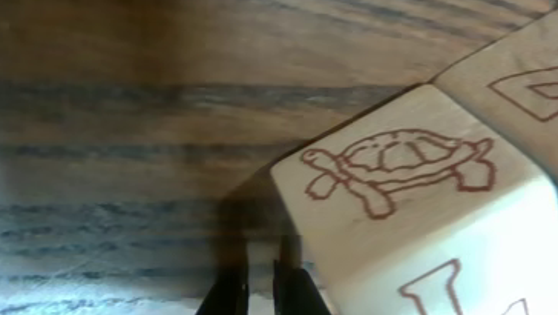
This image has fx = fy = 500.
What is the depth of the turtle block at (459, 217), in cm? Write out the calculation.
Real span ≈ 3.2 cm
Edges: (326, 288), (544, 172)
Span in the image = √((544 − 326)² + (288 − 172)²) = 247 px
Depth = focal length × real span ÷ span in the image = 500 × 3.2 ÷ 247 = 6.5 cm
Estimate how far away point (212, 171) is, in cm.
8.3
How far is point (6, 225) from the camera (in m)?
0.079
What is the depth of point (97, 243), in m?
0.085
